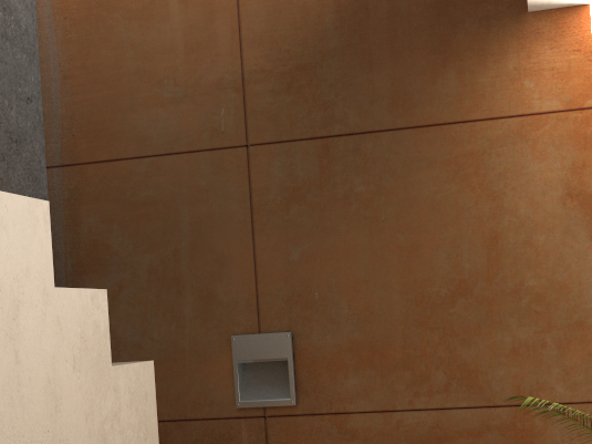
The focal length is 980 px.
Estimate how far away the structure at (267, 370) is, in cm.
353.6
